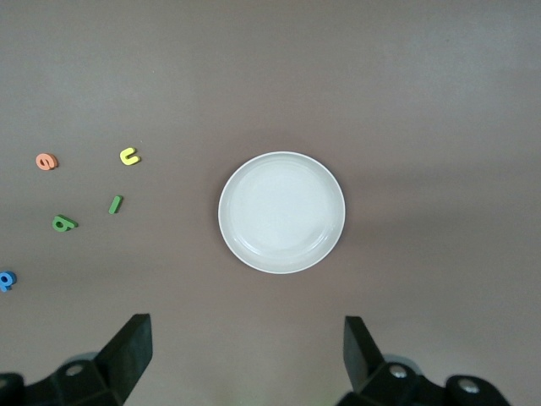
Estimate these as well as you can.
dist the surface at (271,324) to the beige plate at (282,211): 212 millimetres
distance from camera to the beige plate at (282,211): 529 millimetres
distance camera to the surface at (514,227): 548 millimetres
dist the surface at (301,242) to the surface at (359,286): 134 millimetres
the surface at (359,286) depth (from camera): 569 millimetres
